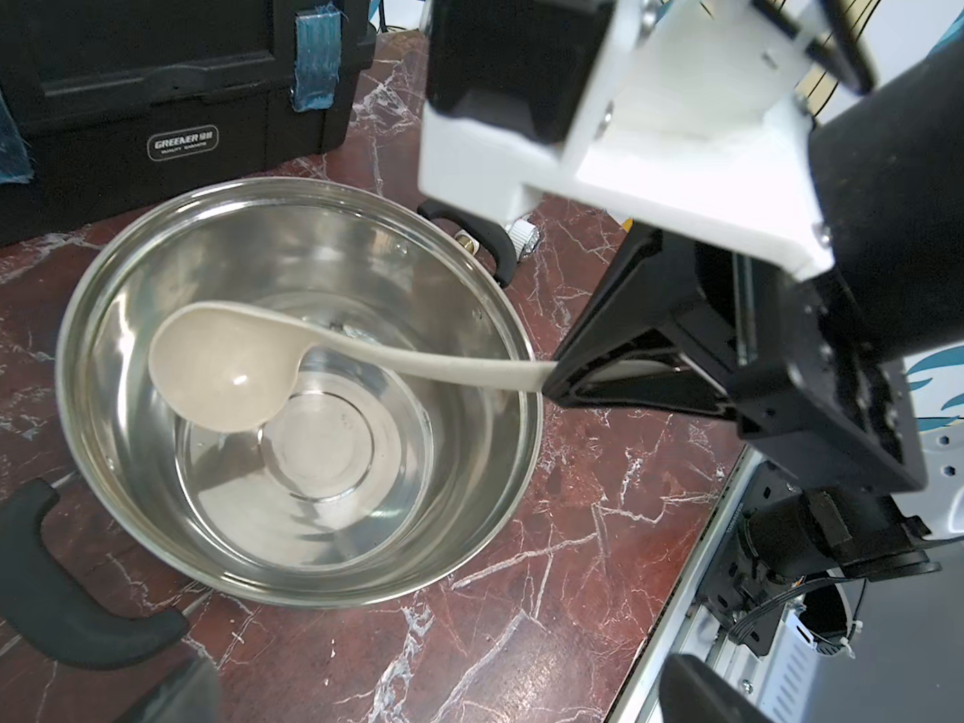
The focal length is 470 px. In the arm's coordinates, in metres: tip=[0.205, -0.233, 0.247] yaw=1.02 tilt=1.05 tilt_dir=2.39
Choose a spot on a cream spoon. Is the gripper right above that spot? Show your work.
Cream spoon: at (224, 376)
Where the gripper would land: (308, 702)
Offset right in the picture ~ -0.082 m
Offset up in the picture ~ 0.160 m
Picture right, in the arm's axes = (cos(yaw), sin(yaw)) = (cos(1.02), sin(1.02)) = (0.523, 0.852)
Picture up, in the arm's axes = (-sin(yaw), cos(yaw)) = (-0.852, 0.523)
Move = offset right * picture right + offset up * picture up = -0.082 * (0.523, 0.852) + 0.160 * (-0.852, 0.523) = (-0.179, 0.014) m
New position = tip + move = (0.205, -0.233) + (-0.179, 0.014) = (0.026, -0.219) m
Length of the move = sqrt((-0.179)**2 + 0.014**2) = 0.180 m
Lined up (within 0.02 m)? 0.180 >= 0.02, so no
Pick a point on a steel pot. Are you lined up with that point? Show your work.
Steel pot: at (103, 371)
Where the gripper would land: (308, 702)
Offset right in the picture ~ -0.133 m
Offset up in the picture ~ 0.134 m
Picture right, in the arm's axes = (cos(yaw), sin(yaw)) = (cos(1.02), sin(1.02)) = (0.523, 0.852)
Picture up, in the arm's axes = (-sin(yaw), cos(yaw)) = (-0.852, 0.523)
Move = offset right * picture right + offset up * picture up = -0.133 * (0.523, 0.852) + 0.134 * (-0.852, 0.523) = (-0.184, -0.043) m
New position = tip + move = (0.205, -0.233) + (-0.184, -0.043) = (0.021, -0.276) m
Length of the move = sqrt((-0.184)**2 + (-0.043)**2) = 0.189 m
Lined up (within 0.02 m)? 0.189 >= 0.02, so no
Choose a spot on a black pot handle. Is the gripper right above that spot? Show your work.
Black pot handle: at (63, 602)
Where the gripper would land: (308, 702)
Offset right in the picture ~ -0.105 m
Offset up in the picture ~ 0.026 m
Picture right, in the arm's axes = (cos(yaw), sin(yaw)) = (cos(1.02), sin(1.02)) = (0.523, 0.852)
Picture up, in the arm's axes = (-sin(yaw), cos(yaw)) = (-0.852, 0.523)
Move = offset right * picture right + offset up * picture up = -0.105 * (0.523, 0.852) + 0.026 * (-0.852, 0.523) = (-0.077, -0.076) m
New position = tip + move = (0.205, -0.233) + (-0.077, -0.076) = (0.128, -0.309) m
Length of the move = sqrt((-0.077)**2 + (-0.076)**2) = 0.108 m
Lined up (within 0.02 m)? 0.108 >= 0.02, so no
